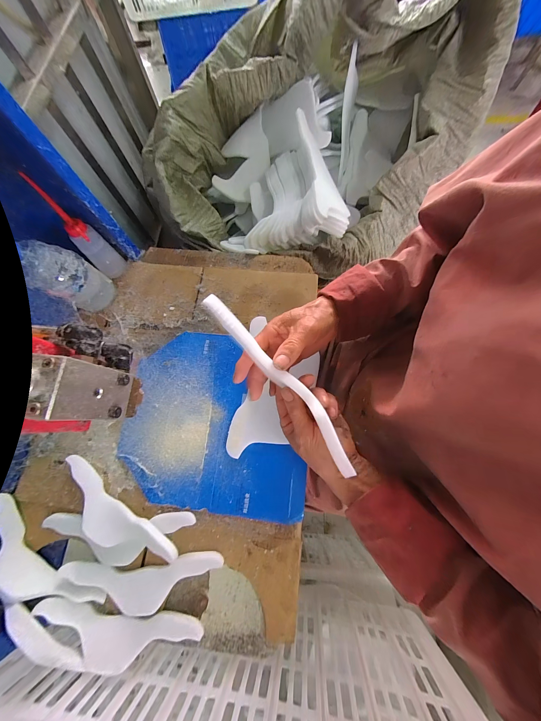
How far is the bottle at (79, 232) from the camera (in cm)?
44.1
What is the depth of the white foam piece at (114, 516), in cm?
38.5
